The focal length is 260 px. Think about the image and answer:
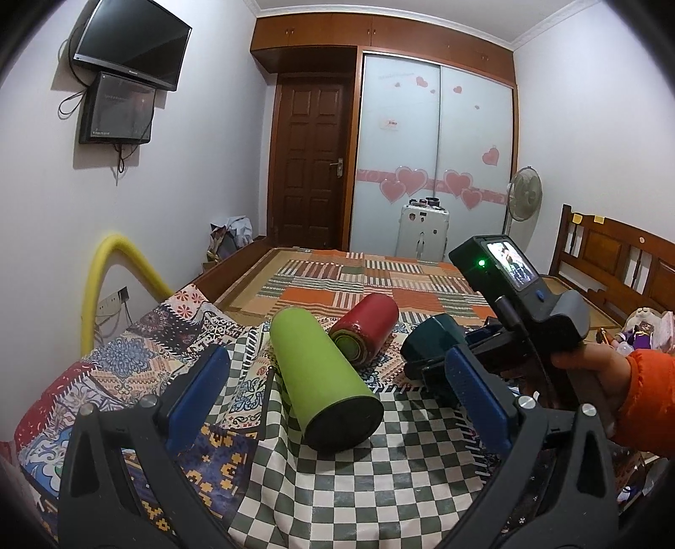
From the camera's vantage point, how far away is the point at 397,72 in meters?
1.737

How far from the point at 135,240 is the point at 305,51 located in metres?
2.179

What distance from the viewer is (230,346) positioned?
1.091ft

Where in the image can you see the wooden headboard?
(612,262)

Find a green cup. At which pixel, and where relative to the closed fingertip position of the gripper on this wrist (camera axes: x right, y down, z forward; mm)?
(321, 380), offset (-12, 47, 54)

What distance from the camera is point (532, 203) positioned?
152.5 cm

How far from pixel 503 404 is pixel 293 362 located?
18.1 centimetres

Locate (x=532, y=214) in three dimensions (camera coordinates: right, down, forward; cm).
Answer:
(153.6, -45.9, 159.5)

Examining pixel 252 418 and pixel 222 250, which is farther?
pixel 222 250

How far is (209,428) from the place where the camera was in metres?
0.169

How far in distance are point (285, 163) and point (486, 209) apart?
2134mm

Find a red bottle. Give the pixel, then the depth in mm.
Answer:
[367, 334], 277 mm

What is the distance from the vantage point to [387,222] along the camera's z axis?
221.3 cm

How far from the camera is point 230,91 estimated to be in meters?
1.622

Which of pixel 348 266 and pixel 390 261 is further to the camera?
pixel 390 261

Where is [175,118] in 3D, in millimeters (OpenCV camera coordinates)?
(-949, -894, 1095)

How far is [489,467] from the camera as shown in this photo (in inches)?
5.76

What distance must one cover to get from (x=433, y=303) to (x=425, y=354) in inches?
28.09

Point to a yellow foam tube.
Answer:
[90,290]

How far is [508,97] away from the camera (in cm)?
165.9

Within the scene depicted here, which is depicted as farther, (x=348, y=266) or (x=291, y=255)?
(x=291, y=255)
